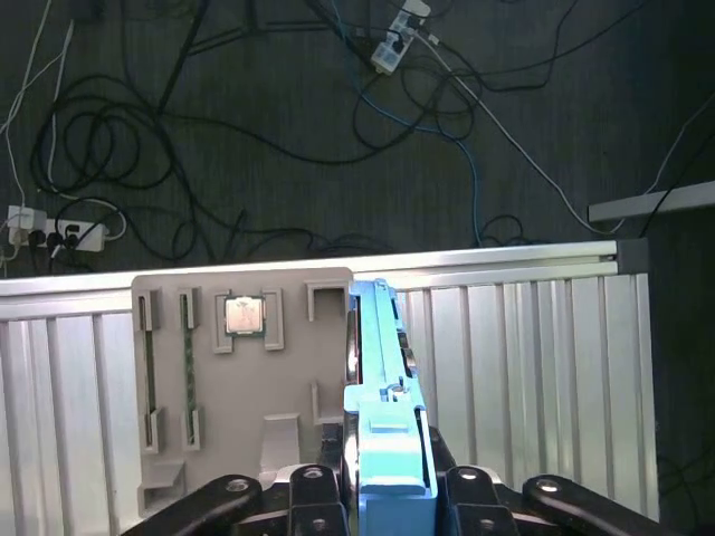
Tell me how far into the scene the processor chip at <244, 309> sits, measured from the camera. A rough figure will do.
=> 41 cm
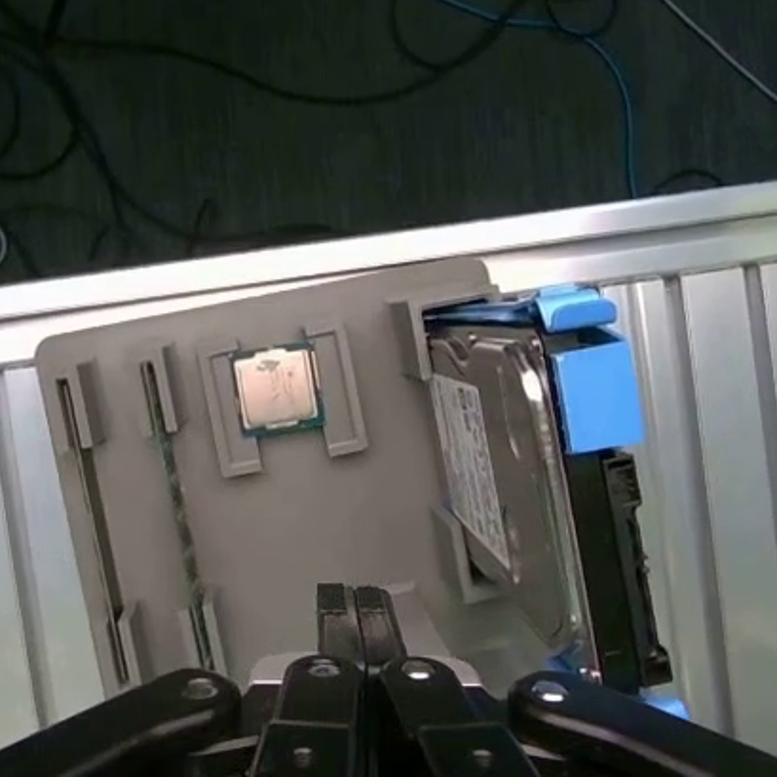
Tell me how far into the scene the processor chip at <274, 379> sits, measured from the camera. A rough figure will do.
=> 33 cm
